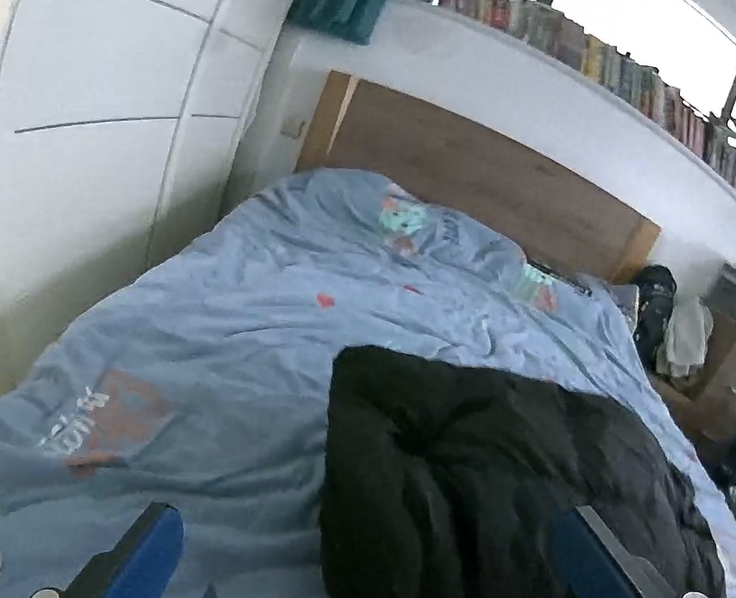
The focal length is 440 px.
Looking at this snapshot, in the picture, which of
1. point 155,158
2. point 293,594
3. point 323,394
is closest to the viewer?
point 293,594

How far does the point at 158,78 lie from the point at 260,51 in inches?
28.84

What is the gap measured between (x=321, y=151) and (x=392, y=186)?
14.64 inches

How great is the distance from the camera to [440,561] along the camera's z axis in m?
0.272

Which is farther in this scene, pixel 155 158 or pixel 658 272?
pixel 658 272

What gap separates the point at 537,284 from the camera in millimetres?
1442

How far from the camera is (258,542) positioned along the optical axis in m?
0.346

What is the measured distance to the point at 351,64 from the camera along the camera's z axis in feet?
5.504

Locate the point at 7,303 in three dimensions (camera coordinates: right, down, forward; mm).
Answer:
(-696, -28, 645)

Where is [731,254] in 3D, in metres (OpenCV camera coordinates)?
(1.784, -0.316, 1.632)

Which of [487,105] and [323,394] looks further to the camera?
[487,105]

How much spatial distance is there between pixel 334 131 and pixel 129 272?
3.240 ft

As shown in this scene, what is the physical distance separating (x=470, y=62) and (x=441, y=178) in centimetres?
53.0

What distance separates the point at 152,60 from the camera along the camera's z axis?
84.8 centimetres

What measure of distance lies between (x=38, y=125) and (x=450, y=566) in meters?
0.882

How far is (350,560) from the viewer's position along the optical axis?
29.8 cm

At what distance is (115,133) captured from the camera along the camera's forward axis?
84.2cm

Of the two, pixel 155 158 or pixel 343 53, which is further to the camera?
pixel 343 53

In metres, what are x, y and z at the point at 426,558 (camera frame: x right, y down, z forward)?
(0.043, 0.186, 0.275)

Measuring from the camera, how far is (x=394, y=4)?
1566 millimetres

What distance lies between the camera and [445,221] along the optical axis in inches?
60.19

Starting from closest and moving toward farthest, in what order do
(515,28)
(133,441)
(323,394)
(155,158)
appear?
1. (133,441)
2. (323,394)
3. (155,158)
4. (515,28)

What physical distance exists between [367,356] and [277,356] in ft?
0.629
